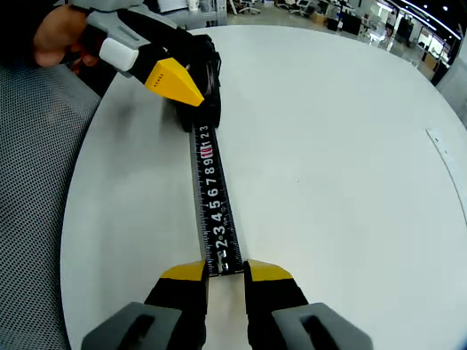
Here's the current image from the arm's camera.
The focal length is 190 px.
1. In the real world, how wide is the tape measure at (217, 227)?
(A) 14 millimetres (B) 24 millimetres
B
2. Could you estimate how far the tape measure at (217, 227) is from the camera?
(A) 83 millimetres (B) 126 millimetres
B
